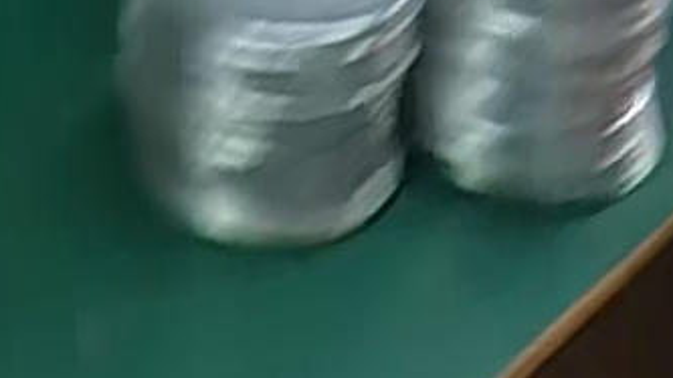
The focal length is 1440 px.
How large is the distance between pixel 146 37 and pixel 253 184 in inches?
2.34

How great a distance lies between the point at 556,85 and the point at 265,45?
10.9 cm

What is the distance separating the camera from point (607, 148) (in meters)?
0.514

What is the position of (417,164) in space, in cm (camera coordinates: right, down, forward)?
(2.8, -0.8, 51.4)

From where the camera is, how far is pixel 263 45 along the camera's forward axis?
0.444 metres

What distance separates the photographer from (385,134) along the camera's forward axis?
19.36 inches

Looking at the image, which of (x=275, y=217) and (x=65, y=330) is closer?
(x=65, y=330)

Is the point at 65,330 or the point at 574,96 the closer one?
the point at 65,330

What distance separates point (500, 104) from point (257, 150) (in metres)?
0.090

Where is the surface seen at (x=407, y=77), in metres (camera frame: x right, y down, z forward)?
(0.024, -0.037, 0.492)

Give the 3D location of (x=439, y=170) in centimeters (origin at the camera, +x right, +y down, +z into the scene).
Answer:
(3.6, -0.6, 51.5)

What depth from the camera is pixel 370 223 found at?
505 mm

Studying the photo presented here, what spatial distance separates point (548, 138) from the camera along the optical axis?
1.660 ft

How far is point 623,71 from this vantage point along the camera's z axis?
500mm

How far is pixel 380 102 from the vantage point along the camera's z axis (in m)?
0.477

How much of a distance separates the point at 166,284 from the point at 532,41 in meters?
0.147

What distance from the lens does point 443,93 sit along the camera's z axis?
19.68 inches

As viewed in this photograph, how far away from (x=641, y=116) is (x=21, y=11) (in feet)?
1.015

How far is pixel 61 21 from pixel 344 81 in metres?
0.286

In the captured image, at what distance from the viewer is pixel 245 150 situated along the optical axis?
0.468m
